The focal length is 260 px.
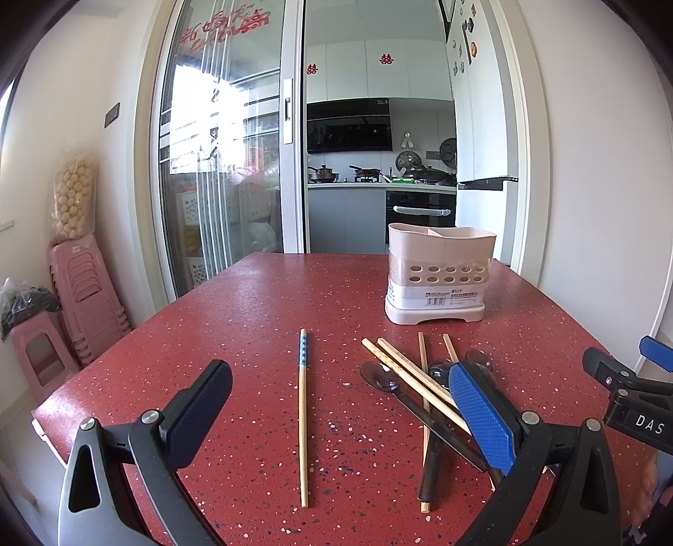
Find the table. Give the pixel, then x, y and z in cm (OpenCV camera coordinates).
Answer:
(261,302), at (-13.2, 2.7, 42.5)

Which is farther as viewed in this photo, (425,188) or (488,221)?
(425,188)

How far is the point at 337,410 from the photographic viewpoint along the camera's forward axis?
20.9cm

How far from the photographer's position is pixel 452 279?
320 millimetres

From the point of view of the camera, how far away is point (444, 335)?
30.5 centimetres

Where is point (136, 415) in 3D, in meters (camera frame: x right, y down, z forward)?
(-0.201, 0.128, 0.174)

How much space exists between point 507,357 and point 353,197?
188.1cm

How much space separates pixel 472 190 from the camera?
101.6 centimetres

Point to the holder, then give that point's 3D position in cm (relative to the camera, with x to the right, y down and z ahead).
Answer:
[440,275], at (13.0, -1.5, 31.8)

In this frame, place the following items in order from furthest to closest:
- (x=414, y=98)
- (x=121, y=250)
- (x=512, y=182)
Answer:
1. (x=414, y=98)
2. (x=121, y=250)
3. (x=512, y=182)

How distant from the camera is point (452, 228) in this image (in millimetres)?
359

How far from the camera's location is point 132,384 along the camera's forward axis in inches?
8.42

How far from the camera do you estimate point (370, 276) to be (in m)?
0.536

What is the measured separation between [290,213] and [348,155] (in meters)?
1.881

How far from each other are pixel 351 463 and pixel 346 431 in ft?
0.105

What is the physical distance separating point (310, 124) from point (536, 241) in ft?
7.755

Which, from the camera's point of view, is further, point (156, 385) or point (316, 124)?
point (316, 124)

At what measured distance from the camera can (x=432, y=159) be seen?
210.1 centimetres

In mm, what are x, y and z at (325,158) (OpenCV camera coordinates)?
(-134, -1257, 2321)

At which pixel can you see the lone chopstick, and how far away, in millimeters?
(303,416), 198 millimeters
